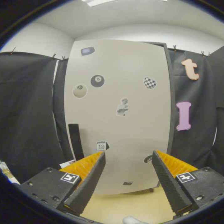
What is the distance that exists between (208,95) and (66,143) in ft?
5.44

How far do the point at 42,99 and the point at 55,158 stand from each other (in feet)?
2.54

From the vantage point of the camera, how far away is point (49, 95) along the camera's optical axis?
0.94m

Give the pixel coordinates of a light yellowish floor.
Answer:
(129,203)

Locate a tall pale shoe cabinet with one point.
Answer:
(116, 125)

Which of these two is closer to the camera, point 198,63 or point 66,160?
point 198,63

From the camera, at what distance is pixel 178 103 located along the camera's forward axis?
747 millimetres

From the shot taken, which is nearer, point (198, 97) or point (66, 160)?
point (198, 97)

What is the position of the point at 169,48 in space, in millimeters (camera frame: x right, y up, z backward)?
(574, 789, -702)

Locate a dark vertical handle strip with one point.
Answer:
(75, 141)

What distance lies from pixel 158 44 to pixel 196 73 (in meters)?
0.72

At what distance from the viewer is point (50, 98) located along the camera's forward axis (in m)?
0.96

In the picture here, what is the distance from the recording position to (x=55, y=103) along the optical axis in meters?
1.01

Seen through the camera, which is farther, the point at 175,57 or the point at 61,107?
the point at 61,107

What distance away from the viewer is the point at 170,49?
709mm

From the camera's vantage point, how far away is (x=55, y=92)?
1.01m

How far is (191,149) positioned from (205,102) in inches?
22.70

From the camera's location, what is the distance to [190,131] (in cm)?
71.9

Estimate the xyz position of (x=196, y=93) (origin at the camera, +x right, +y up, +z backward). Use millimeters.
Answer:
(773, 203, -673)

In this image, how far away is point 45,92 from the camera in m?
0.89
